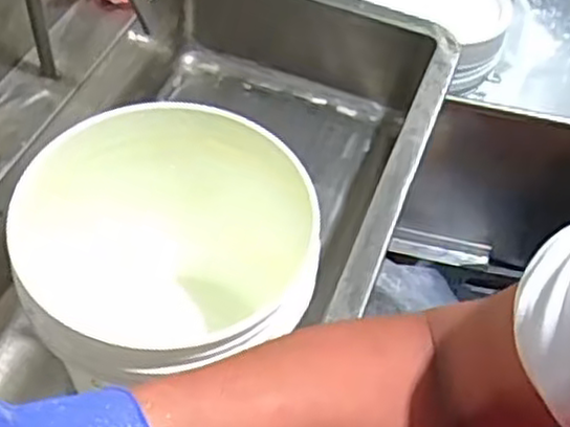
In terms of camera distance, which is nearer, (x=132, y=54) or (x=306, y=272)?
(x=306, y=272)

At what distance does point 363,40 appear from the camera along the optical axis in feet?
4.044

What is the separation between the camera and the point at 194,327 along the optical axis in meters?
1.088

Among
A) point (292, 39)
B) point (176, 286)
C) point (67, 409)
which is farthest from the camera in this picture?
point (292, 39)

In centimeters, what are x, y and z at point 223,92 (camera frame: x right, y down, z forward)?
(-10.7, -21.2, 133.6)

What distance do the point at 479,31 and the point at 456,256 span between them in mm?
483

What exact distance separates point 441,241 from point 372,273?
2.656 ft

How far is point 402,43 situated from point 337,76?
165 mm

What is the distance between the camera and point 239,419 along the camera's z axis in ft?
1.199

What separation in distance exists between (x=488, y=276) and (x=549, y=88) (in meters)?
0.424

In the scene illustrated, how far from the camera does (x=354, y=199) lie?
1214 mm

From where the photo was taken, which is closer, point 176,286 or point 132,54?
point 176,286

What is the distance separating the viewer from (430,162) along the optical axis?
1.520 metres

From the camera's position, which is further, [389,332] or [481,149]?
[481,149]

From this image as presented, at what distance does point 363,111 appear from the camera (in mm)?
1306

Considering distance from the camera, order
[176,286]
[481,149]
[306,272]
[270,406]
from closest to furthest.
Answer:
[270,406], [306,272], [176,286], [481,149]

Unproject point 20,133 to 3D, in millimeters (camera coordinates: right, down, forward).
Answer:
(-326, -99, 948)

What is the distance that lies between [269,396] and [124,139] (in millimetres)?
541

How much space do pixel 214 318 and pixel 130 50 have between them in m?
0.493

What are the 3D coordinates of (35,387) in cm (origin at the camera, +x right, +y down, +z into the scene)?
(-33.1, 23.1, 101.8)

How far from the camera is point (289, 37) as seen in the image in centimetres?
129.2

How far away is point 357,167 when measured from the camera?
1.244 metres

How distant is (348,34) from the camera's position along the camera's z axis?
48.76 inches
